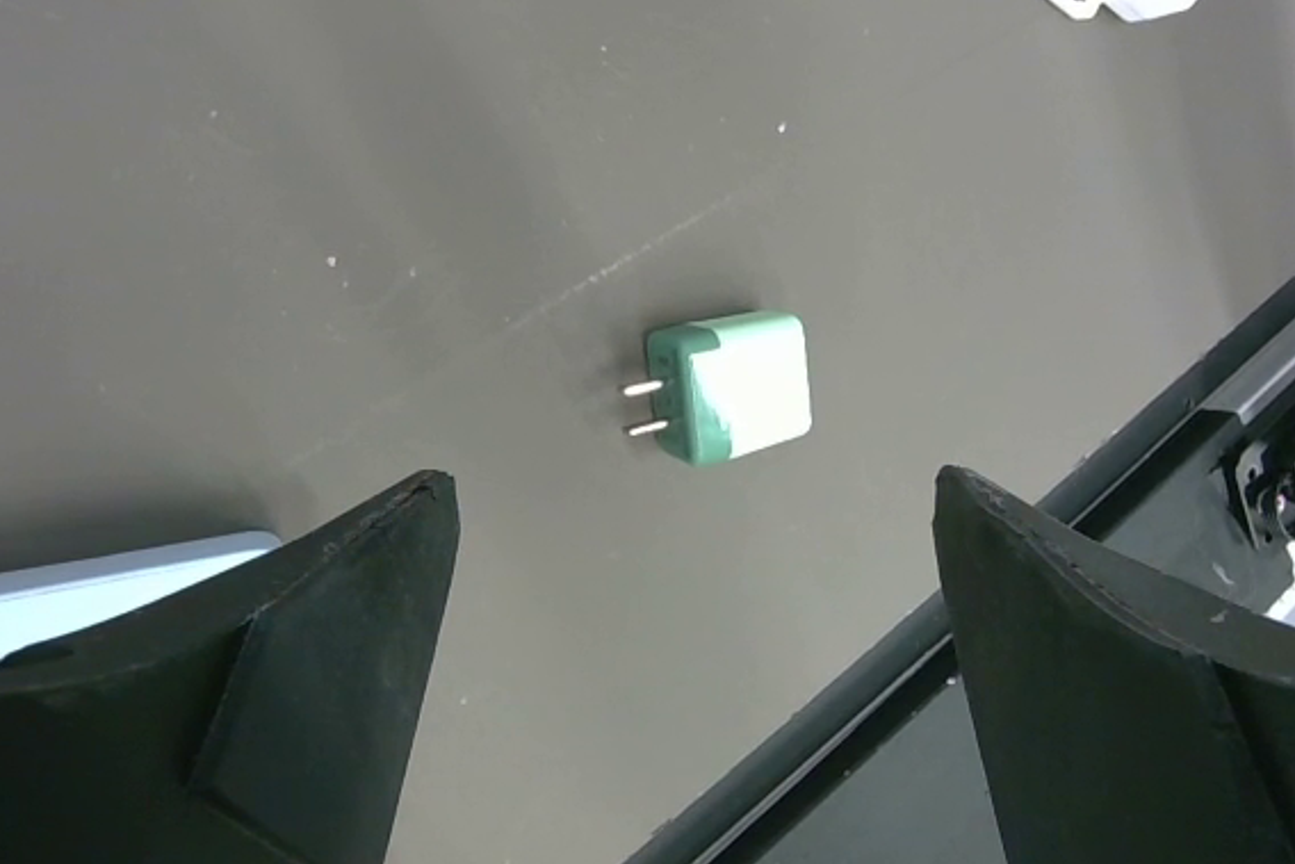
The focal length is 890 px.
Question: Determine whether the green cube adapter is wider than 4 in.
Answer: no

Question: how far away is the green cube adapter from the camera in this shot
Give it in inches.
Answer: 10.6 in

